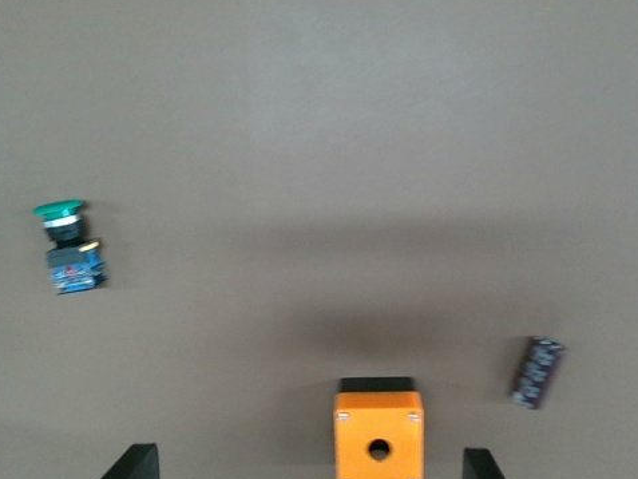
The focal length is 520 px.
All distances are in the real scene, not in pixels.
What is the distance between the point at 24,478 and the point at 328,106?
0.484 m

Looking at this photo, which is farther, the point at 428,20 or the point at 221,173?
the point at 221,173

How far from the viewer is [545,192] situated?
443mm

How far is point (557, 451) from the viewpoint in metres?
0.485

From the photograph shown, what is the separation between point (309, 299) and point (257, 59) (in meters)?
0.211

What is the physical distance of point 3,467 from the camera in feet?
1.752

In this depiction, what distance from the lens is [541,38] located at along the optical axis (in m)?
0.422

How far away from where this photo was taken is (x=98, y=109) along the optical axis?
0.461 metres

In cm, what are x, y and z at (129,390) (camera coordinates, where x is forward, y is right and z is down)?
(50.8, -18.5, 14.8)

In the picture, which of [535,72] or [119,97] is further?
[119,97]

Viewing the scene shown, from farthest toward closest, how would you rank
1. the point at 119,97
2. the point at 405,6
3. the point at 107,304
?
1. the point at 107,304
2. the point at 119,97
3. the point at 405,6

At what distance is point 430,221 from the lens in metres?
0.455

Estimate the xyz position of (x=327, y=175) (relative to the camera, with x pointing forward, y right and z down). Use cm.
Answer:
(45.6, 0.8, -5.5)

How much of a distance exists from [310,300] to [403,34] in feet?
0.791

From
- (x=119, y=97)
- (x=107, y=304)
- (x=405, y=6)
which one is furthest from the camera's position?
(x=107, y=304)

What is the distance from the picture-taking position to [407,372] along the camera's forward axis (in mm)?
482

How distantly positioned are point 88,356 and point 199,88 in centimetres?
27.4

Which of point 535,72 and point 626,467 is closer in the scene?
point 535,72

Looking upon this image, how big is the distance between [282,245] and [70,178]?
197mm

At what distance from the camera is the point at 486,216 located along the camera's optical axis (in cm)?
45.0

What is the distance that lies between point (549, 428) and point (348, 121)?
350 millimetres

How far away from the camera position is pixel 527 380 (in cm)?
45.7

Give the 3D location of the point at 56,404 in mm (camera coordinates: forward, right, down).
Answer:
(516, -260, 164)
